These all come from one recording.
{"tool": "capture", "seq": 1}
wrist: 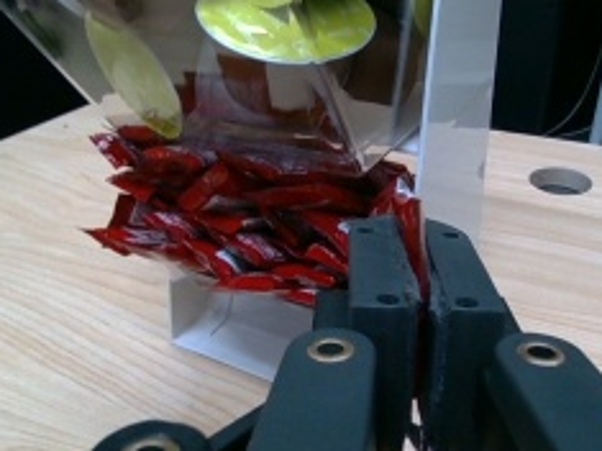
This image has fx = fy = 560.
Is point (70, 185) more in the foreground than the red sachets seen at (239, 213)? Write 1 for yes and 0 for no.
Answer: 0
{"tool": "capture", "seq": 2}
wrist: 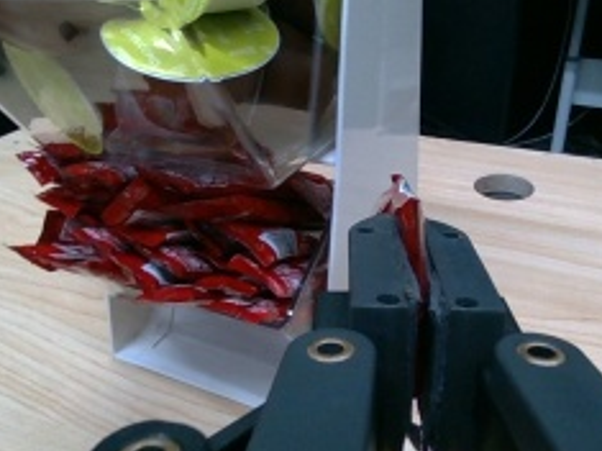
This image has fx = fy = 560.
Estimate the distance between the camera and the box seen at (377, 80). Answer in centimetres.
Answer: 23.8 cm.
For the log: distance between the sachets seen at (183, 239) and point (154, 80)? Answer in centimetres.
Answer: 7.8 cm.
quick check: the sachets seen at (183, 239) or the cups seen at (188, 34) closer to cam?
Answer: The cups.
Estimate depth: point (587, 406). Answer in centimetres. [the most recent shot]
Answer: 5.9 cm.
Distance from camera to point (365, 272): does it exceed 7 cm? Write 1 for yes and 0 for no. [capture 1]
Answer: 1
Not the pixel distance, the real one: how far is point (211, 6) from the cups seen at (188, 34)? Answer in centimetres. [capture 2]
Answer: 1.0 cm.
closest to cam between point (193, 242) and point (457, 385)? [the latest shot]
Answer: Point (457, 385).
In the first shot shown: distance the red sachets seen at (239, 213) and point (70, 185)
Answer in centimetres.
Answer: 33.8 cm.
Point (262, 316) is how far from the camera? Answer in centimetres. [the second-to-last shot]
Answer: 32.8 cm.
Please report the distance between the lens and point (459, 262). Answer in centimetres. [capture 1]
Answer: 9.1 cm.
